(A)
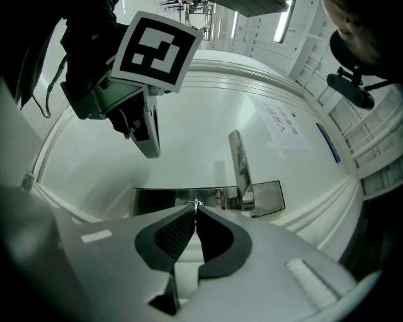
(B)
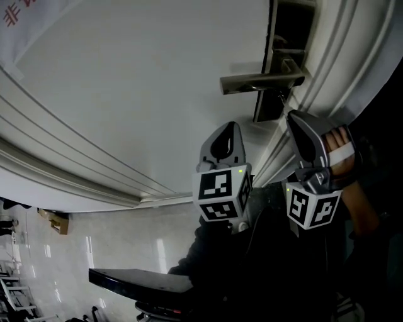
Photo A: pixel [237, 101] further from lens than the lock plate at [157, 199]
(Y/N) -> Y
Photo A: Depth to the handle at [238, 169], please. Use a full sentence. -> Seen from the camera, the handle at [238, 169] lies at a depth of 5.3 inches.
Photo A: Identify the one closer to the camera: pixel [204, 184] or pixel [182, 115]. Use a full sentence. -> Looking at pixel [204, 184] and pixel [182, 115], what sits nearer the lens is pixel [204, 184].
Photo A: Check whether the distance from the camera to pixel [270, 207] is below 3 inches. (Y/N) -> N
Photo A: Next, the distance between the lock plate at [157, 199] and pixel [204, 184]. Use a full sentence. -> The 3D distance between the lock plate at [157, 199] and pixel [204, 184] comes to 3.8 inches.
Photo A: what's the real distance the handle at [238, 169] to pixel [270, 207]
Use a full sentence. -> Taking depth into account, the handle at [238, 169] and pixel [270, 207] are 5.0 inches apart.
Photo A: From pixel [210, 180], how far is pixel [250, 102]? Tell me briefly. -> Between pixel [210, 180] and pixel [250, 102], the distance is 14.8 inches.
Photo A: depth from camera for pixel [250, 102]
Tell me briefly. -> The camera depth at pixel [250, 102] is 13.5 inches.
